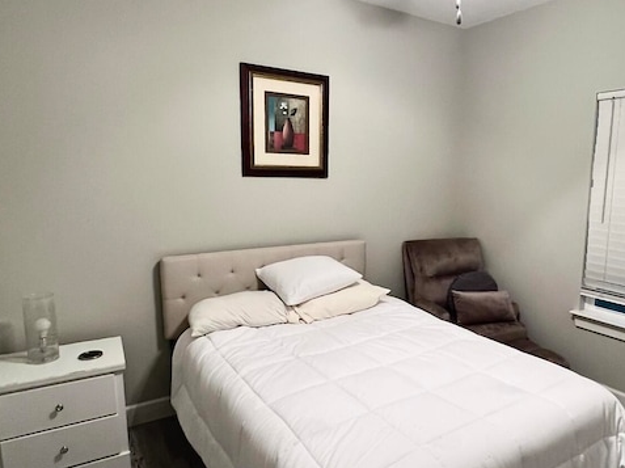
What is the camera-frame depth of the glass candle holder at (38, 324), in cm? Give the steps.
Edges: (37, 294), (44, 363)
Physical size across the view ≈ 33.2 cm
Size in pixels = √((44 − 37)² + (363 − 294)²) = 69 px
Focal length ≈ 440 px
Distance from the camera = focal length × physical size / size in pixels = 440 × 33.2 / 69 = 211.7 cm
